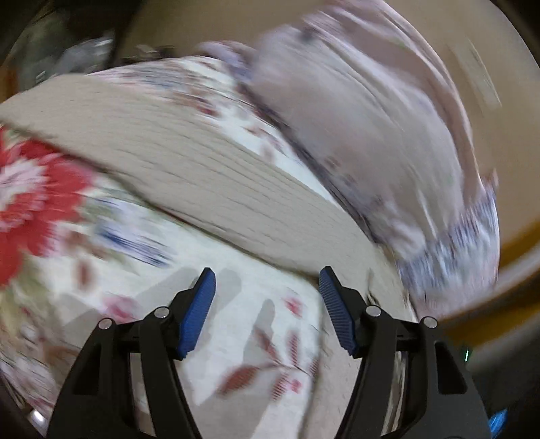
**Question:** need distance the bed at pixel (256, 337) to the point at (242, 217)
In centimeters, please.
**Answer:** 9.9

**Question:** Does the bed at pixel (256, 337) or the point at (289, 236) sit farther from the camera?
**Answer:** point at (289, 236)

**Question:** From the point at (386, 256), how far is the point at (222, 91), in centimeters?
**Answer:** 43.6

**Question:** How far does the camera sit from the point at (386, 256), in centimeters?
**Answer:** 38.8

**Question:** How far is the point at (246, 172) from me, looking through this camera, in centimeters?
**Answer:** 20.6

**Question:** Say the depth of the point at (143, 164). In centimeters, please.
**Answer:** 12.9

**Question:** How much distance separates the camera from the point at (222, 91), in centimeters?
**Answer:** 25.1

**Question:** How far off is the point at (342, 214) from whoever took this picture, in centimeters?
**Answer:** 32.2

